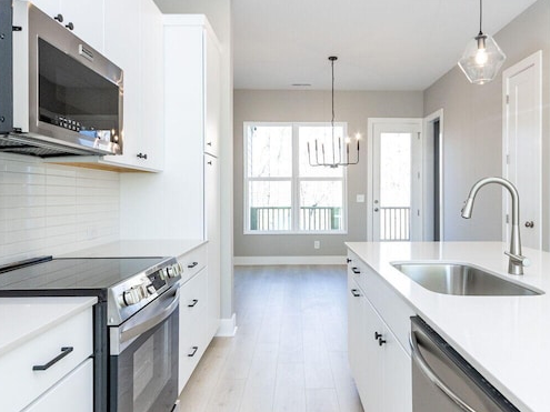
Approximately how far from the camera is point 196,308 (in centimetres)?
261

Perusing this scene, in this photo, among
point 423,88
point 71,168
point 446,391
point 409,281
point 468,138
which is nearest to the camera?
point 446,391

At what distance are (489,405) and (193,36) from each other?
2.79 meters

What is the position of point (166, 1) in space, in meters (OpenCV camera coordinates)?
(-0.88, -1.67, 3.41)

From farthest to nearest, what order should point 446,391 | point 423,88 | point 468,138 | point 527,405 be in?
point 423,88 → point 468,138 → point 446,391 → point 527,405

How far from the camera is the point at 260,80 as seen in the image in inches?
242

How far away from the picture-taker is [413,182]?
6.71 meters

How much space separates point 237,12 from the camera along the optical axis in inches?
151

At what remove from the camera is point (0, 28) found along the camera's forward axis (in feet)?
4.14

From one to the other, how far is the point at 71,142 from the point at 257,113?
528cm

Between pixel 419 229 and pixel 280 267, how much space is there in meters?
2.36

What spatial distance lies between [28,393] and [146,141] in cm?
173

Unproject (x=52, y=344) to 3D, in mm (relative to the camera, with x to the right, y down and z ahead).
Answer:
(-576, 361, 1147)

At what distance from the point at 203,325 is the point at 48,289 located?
5.11 ft

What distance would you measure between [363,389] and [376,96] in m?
5.46

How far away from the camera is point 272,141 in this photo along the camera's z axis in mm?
6768

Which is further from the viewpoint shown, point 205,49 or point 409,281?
point 205,49

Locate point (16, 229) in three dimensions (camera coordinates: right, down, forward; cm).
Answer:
(-111, 10, 189)

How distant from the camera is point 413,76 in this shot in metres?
5.77

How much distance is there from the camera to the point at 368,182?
6634 millimetres

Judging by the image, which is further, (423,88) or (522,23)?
(423,88)

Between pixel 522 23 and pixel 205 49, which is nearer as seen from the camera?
pixel 205 49

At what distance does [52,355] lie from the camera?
115 centimetres
